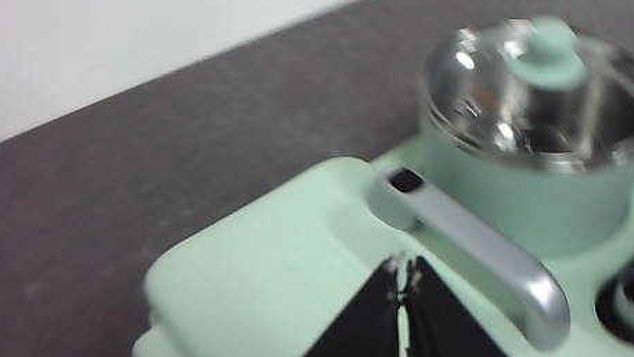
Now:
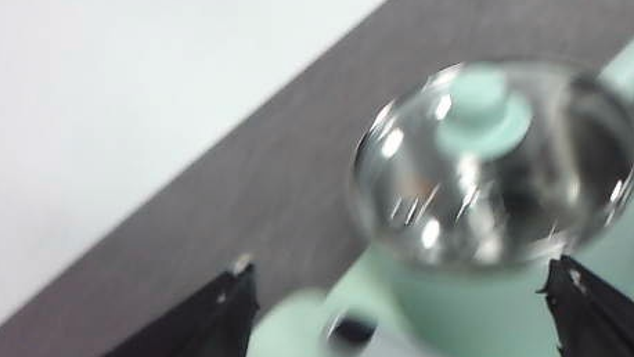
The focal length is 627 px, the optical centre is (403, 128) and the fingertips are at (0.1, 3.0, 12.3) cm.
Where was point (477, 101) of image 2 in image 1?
[550, 41]
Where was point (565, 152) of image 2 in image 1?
[593, 112]
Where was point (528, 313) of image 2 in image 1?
[539, 205]
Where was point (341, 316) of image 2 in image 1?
[396, 169]
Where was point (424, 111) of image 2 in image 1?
[498, 40]
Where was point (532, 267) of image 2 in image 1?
[552, 171]
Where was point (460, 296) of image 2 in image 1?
[491, 176]
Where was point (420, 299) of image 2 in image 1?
[455, 178]
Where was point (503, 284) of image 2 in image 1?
[528, 174]
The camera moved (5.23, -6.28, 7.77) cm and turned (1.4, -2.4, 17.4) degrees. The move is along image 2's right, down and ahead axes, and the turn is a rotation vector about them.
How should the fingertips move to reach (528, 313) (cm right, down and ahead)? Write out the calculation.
Match in image 1: (539, 205)
Lens distortion: small
Without the rotation = (539, 205) rotated by (-1.4, 2.4, -17.4) degrees = (586, 172)
Parallax in y = 172 - 313 = -141 px
Pixels from centre = 172 - 128 = 44 px
Depth = (focal length × move down - pixels from centre × move ahead) / parallax = (627 × (-6.28) - 44 × 7.77) / (-141) = (-3937.56 - 341.88) / (-141) = -4279.44 / (-141) = 30.4 cm
Right of the camera = (x - centre x) × depth / focal length = (528 - 403) × 30.4 / 627 = 6.1 cm
Down from the camera = (y - centre y) × depth / focal length = (313 - 128) × 30.4 / 627 = 9.0 cm
From the fingertips = (right, down, depth) - fingertips = (6.1, 9.0, 30.4) - (0.1, 3.0, 12.3) = (6.0, 6.0, 18.1) cm
Would the fingertips close on that exact spot? no
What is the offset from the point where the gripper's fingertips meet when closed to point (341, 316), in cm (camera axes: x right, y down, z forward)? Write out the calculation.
Match in image 1: (396, 169)
Lens distortion: small
Without the rotation = (396, 169) rotated by (-1.4, 2.4, -17.4) degrees = (437, 180)
Parallax in y = 180 - 316 = -136 px
Pixels from centre = 180 - 128 = 52 px
Depth = (focal length × move down - pixels from centre × move ahead) / parallax = (627 × (-6.28) - 52 × 7.77) / (-136) = (-3937.56 - 404.04) / (-136) = -4341.6 / (-136) = 31.9 cm
Right of the camera = (x - centre x) × depth / focal length = (341 - 403) × 31.9 / 627 = -3.2 cm
Down from the camera = (y - centre y) × depth / focal length = (316 - 128) × 31.9 / 627 = 9.6 cm
From the fingertips = (right, down, depth) - fingertips = (-3.2, 9.6, 31.9) - (0.1, 3.0, 12.3) = (-3.3, 6.6, 19.6) cm
Would the fingertips close on that exact spot? no
